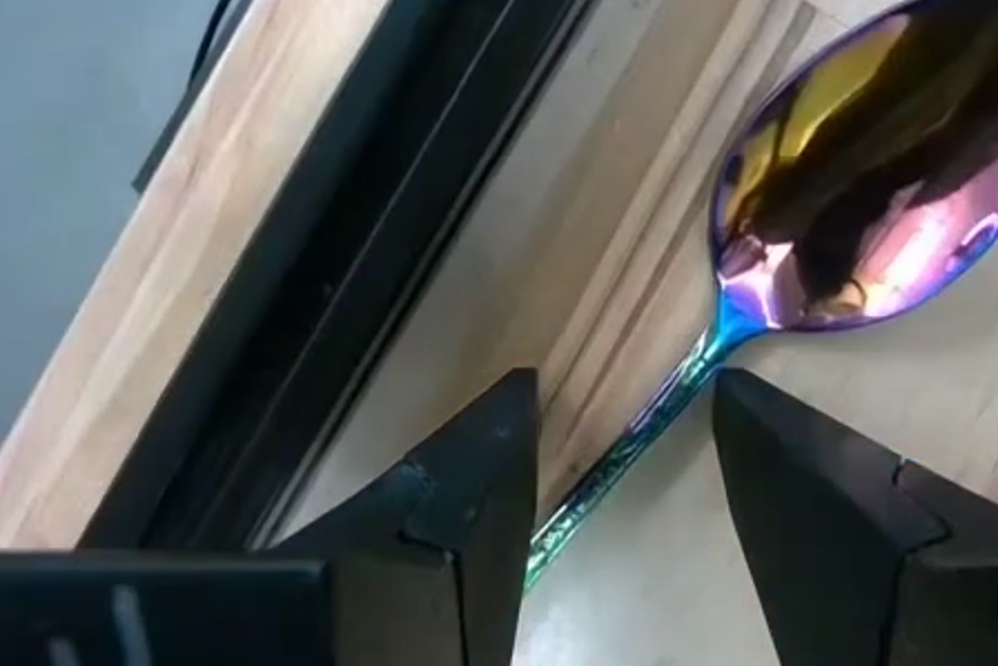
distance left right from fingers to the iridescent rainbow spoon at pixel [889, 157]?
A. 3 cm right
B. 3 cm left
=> A.
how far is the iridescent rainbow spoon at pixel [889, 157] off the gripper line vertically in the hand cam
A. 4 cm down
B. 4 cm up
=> B.
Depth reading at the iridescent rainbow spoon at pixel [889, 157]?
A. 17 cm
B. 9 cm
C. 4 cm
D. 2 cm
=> B.
